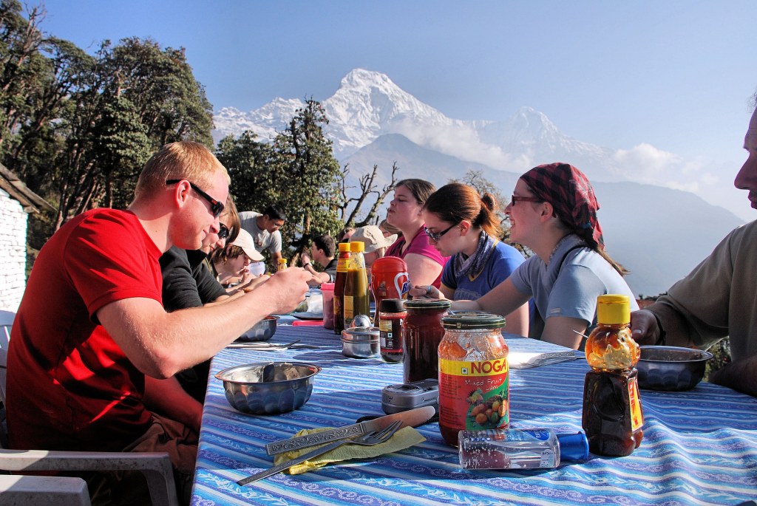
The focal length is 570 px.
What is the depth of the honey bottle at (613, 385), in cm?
56.8
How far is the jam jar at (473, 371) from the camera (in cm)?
60.9
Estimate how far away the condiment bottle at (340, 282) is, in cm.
153.4
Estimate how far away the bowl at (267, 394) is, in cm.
72.5
